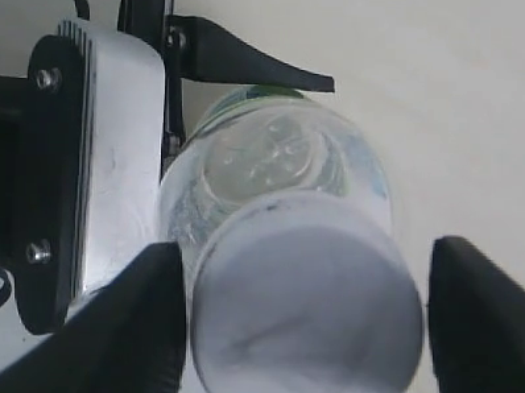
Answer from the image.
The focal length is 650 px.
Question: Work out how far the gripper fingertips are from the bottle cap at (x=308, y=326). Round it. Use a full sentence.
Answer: From the fingertips, the distance to the bottle cap at (x=308, y=326) comes to 2 cm.

